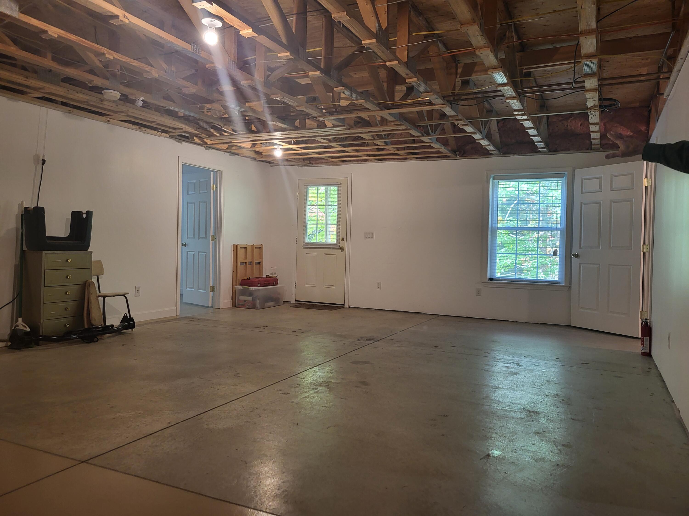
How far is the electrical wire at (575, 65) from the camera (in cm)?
365.9
